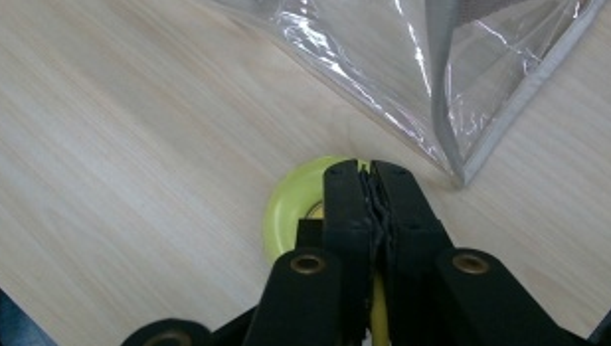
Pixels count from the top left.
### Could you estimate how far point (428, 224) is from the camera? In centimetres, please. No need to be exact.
8

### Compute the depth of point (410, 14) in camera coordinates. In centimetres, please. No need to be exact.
30

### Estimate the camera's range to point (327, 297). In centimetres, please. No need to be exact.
6

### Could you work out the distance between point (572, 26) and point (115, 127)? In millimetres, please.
330

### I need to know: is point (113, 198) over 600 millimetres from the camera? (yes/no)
no

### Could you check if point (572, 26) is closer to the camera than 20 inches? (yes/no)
yes

